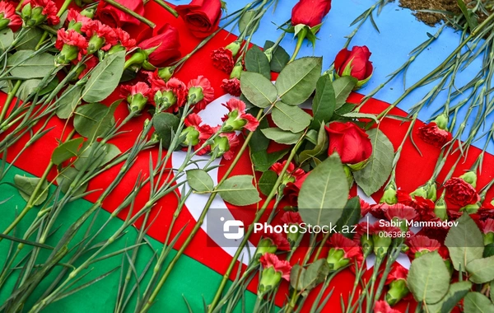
<question>In the actual world, the surface at (487,24) is how far from the green leaf at (323,193)? Answer in m. Format: JSON</question>
<answer>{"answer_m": 0.440}</answer>
<question>In the actual world, the surface at (424,95) is how far from the surface at (317,203)? Answer in m. Format: JSON</question>
<answer>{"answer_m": 0.322}</answer>
<question>Given the surface at (424,95) and the green leaf at (323,193), return the one closer to the camera. Format: JSON</question>
<answer>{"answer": "green leaf at (323,193)"}</answer>
<question>Need the farther of the surface at (317,203) and the surface at (184,52) from the camera. Format: JSON</question>
<answer>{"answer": "surface at (184,52)"}</answer>
<question>How far is the surface at (487,24) from where the picture was taken? Answer in m. Format: JSON</question>
<answer>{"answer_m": 0.983}</answer>
